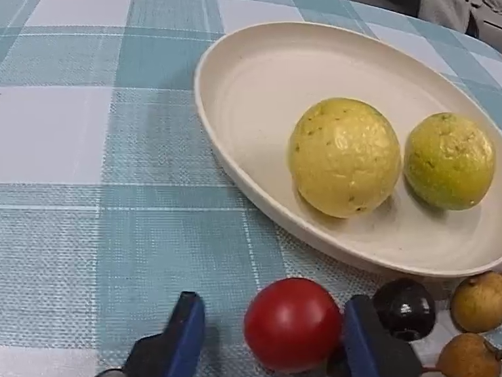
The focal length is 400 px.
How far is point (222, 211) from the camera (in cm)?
17.3
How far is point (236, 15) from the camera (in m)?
0.303
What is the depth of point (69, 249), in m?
0.140
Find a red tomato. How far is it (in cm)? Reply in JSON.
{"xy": [292, 322], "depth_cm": 11.8}
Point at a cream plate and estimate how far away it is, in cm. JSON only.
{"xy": [260, 76], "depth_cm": 23.4}
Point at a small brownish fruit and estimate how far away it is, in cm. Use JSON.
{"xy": [482, 298], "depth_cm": 14.8}
